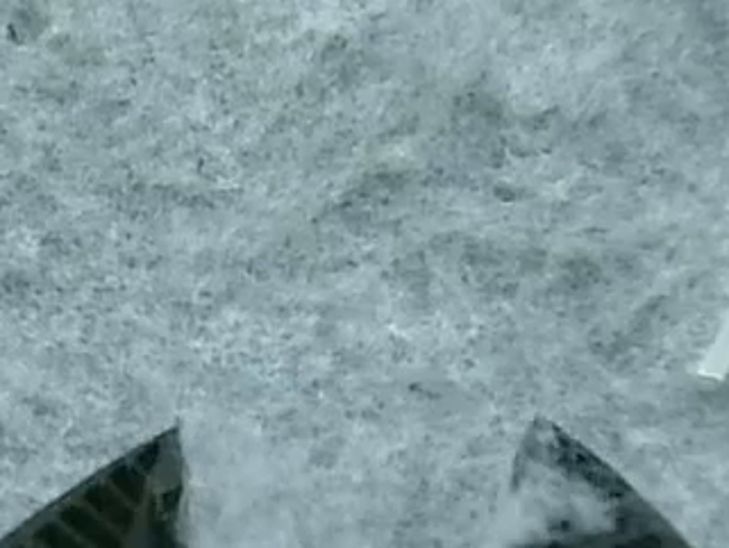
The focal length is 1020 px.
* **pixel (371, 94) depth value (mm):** 134
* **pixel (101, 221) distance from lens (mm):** 131
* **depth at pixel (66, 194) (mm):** 131
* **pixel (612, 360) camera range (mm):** 131
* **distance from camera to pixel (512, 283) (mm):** 132
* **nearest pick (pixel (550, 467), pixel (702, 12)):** pixel (550, 467)
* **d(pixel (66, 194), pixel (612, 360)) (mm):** 72
